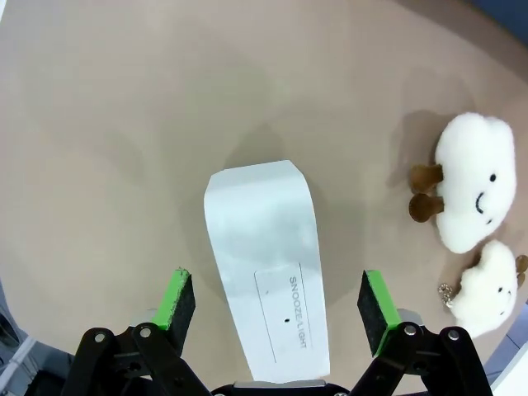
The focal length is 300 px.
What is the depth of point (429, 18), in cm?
16.0
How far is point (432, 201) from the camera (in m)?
0.176
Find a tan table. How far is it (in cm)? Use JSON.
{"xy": [116, 124], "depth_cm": 17.5}
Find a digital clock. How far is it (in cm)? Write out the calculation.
Position in the image: (260, 223)
Opposite edges: (222, 281), (320, 266)
Size in the image = √((320 − 222)² + (281 − 266)²) = 99 px
Real size ≈ 4.6 cm
Depth = focal length × real size / size in the image = 300 × 4.6 / 99 = 13.9 cm
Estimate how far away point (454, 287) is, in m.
0.234
